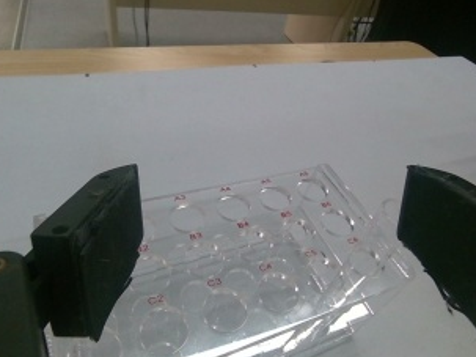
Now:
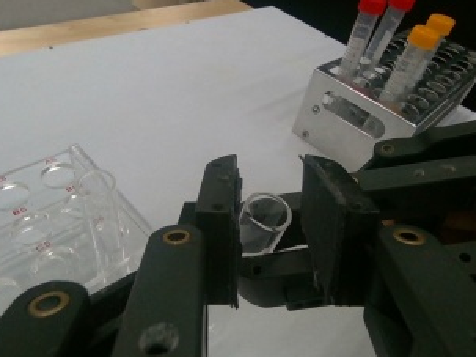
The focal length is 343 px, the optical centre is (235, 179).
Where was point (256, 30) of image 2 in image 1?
[445, 79]
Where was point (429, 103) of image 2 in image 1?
out of view
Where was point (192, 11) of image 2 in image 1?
[374, 51]
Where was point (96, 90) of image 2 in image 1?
[294, 112]
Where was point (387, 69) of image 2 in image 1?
out of view
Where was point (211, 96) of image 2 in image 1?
[401, 139]
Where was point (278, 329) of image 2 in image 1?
out of view
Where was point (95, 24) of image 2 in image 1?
[286, 51]
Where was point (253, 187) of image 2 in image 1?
hidden
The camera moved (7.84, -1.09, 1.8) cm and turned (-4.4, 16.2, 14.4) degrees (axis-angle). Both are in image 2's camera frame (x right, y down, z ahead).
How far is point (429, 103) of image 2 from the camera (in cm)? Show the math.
In image 1: out of view, so can't triangulate
Depth ≈ 29.9 cm
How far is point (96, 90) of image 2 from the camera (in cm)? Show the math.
In image 1: (294, 112)
Lens distortion: small
Without the rotation = (294, 112) rotated by (4.4, -16.2, -14.4) degrees = (175, 84)
Disparity in x = 175 - 96 = 79 px
Pixels from centre = 175 - 235 = -60 px
Depth = (focal length × move right - pixels from centre × move ahead) / disparity = (343 × 7.84 - (-60) × 1.8) / 79 = (2689.12 - (-108)) / 79 = 2797.12 / 79 = 35.4 cm
